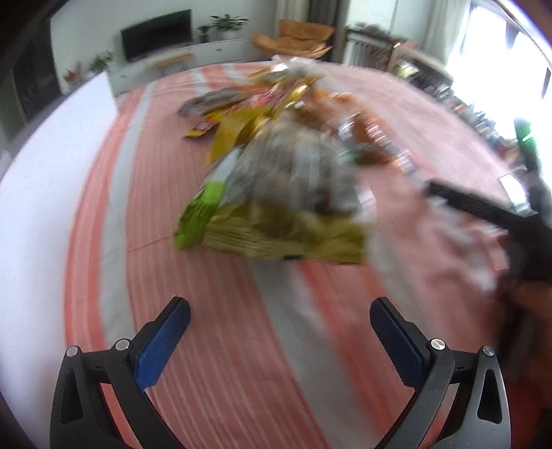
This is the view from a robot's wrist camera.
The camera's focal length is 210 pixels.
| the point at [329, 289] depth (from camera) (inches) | 5.1 |
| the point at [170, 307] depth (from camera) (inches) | 3.7 |
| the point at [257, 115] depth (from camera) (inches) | 4.8 |
